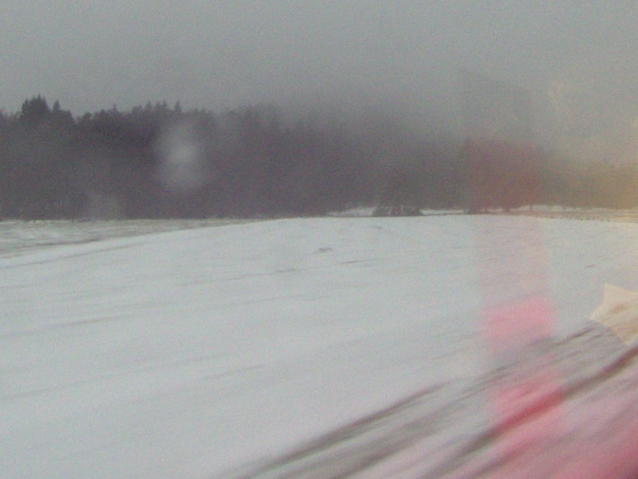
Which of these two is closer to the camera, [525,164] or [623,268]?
[525,164]

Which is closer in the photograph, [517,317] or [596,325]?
[596,325]

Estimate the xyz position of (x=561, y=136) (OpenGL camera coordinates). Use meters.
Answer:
(1.47, 0.63, -4.08)

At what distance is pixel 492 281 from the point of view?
16.6 m

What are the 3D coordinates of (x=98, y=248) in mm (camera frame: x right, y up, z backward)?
(-9636, -407, -25389)

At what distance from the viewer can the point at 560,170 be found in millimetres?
3994

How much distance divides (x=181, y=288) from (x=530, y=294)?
799 centimetres

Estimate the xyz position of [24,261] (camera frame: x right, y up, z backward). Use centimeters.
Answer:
(-1012, -76, -1956)

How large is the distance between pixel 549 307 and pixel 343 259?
10442mm

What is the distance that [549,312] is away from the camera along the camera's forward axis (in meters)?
11.9

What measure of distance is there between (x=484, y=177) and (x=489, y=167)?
0.24 ft

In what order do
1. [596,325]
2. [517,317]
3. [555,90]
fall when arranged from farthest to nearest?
[517,317] → [596,325] → [555,90]

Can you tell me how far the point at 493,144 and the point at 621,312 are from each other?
8.60 meters

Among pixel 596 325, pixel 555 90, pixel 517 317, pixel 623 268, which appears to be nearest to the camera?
pixel 555 90

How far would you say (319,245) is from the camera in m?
29.1

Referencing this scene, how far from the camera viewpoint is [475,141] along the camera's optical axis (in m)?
4.10

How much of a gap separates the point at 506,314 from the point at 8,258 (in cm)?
1785

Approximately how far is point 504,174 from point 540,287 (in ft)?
41.4

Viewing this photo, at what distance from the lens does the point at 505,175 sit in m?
4.11

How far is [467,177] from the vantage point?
4.16 meters

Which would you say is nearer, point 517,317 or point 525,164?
point 525,164

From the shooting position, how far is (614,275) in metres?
18.0

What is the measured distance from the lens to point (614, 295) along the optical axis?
565 inches
